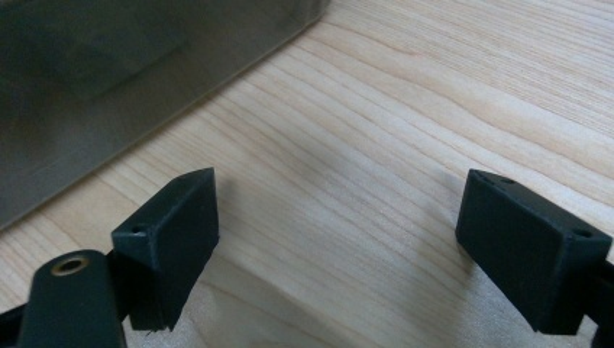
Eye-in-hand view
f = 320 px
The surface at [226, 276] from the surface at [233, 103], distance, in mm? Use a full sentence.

A string stretched from the surface at [226, 276] to the surface at [233, 103] would measure 68 mm.

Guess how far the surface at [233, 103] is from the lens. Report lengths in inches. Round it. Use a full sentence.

The camera sees the surface at [233, 103] at a depth of 5 in.

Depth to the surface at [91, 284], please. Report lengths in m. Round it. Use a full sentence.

The z-distance from the camera to the surface at [91, 284] is 0.05 m.

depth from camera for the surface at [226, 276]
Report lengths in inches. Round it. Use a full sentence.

The surface at [226, 276] lies at roughly 4 in from the camera.

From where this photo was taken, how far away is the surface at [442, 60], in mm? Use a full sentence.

The surface at [442, 60] appears at a camera distance of 138 mm.

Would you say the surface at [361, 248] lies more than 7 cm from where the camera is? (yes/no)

yes

